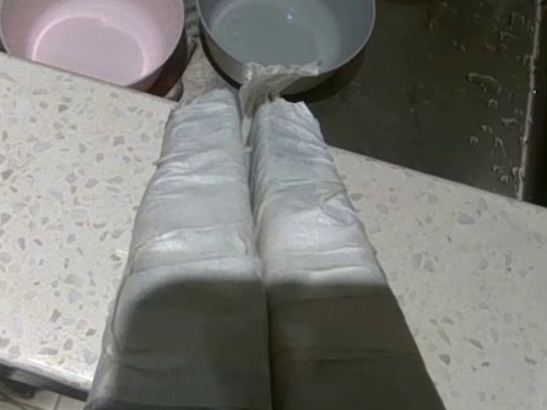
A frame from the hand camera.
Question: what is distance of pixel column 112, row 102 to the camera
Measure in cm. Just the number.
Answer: 24.5

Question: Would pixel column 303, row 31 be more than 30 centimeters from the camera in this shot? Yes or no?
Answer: Yes

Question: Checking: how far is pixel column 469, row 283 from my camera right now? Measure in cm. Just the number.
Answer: 24.1

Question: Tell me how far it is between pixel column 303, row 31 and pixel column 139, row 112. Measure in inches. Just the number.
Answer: 11.6

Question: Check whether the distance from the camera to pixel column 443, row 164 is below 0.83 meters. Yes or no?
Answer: Yes

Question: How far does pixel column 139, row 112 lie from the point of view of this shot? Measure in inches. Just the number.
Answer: 9.7

